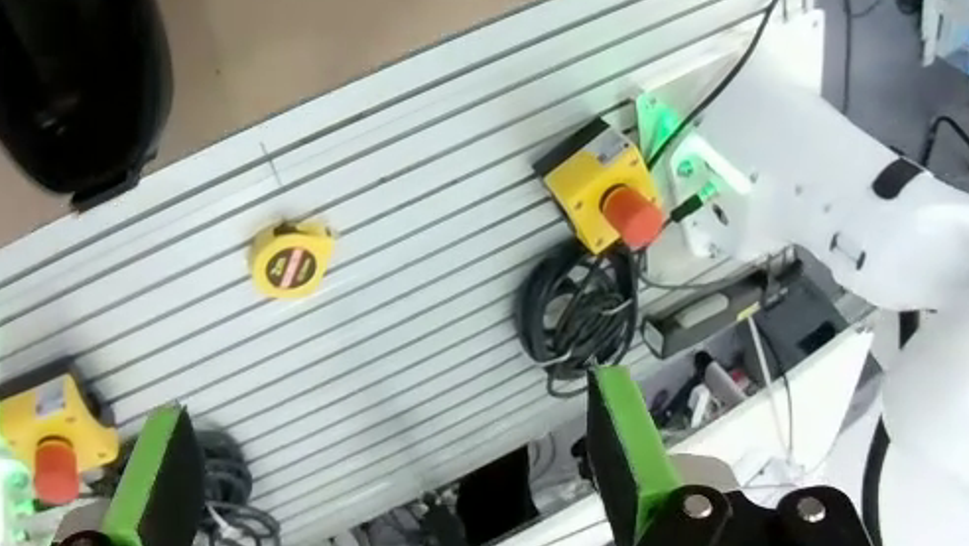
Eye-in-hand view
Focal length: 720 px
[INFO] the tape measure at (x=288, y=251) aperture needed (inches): 2.3
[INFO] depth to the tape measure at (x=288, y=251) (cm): 52.9
